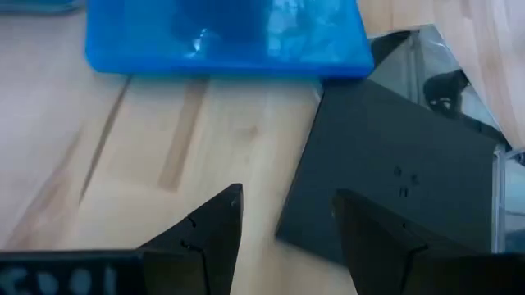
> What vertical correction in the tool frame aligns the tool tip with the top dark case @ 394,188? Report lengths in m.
Down by 0.030 metres.
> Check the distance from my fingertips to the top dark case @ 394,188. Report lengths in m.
0.103 metres.
